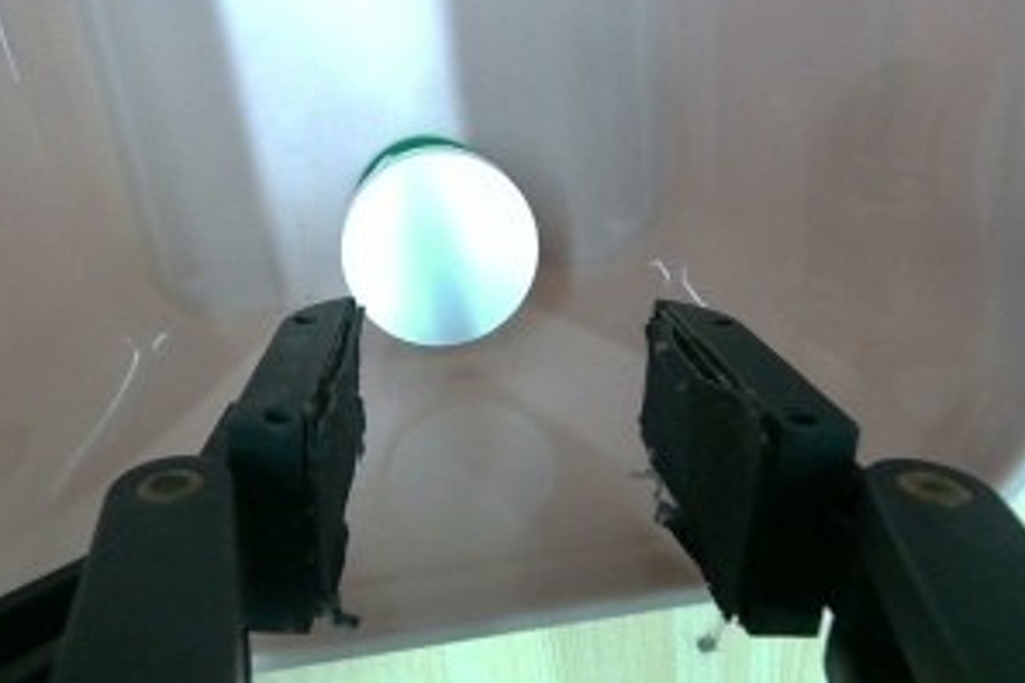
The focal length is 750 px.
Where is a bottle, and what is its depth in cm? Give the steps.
Pixel: (440, 250)
Endpoints: (343, 243), (536, 243)
Apparent span = 536 - 343 = 193 px
Actual span ~ 3.9 cm
Depth = focal length * actual span / apparent span = 750 * 3.9 / 193 = 15.2 cm
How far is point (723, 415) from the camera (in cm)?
7.5
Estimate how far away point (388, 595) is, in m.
0.103
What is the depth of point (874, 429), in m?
0.112
